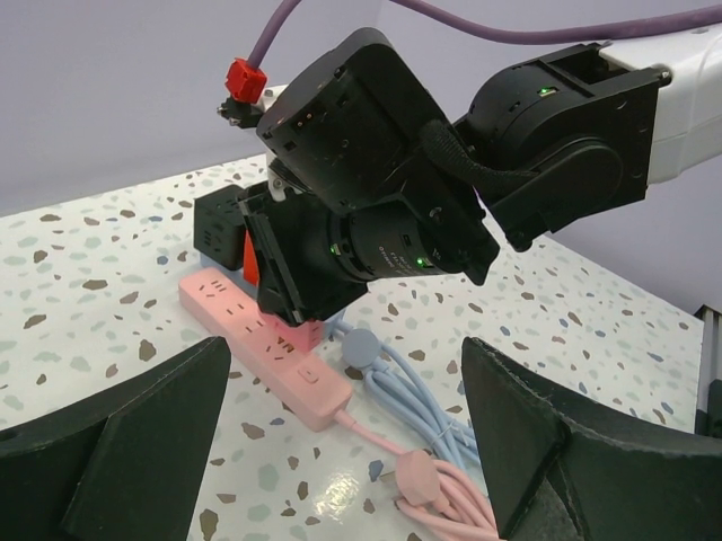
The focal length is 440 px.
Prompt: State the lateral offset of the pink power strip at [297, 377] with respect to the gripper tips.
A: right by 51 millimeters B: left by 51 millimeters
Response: B

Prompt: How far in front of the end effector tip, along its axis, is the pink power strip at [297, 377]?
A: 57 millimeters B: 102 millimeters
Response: B

